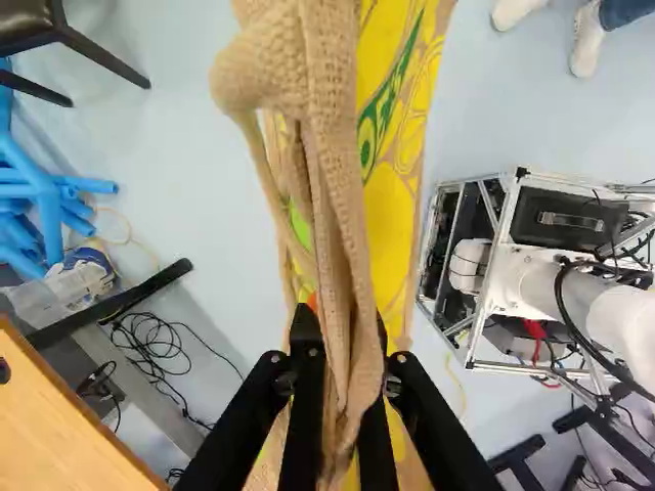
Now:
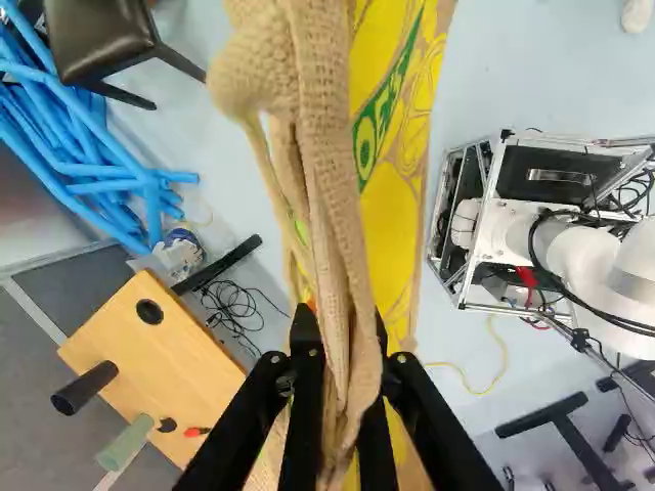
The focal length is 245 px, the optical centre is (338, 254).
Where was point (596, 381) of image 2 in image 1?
[553, 421]
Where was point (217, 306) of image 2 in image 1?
[131, 344]
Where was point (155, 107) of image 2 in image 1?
[70, 104]
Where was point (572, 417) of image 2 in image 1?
[529, 463]
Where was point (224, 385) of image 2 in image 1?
[101, 472]
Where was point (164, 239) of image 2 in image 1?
[64, 261]
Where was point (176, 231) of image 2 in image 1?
[82, 251]
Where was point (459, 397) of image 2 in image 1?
hidden
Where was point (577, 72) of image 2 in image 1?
[527, 112]
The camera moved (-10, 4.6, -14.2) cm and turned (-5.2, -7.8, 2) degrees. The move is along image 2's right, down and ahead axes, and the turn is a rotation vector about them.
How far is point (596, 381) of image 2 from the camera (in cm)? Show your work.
In image 1: (553, 421)
Lens distortion: too large to triangulate
Depth by eye ≈ 144.4 cm
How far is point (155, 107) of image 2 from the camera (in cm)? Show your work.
In image 1: (70, 104)
Lens distortion: too large to triangulate
Depth by eye ≈ 124.5 cm
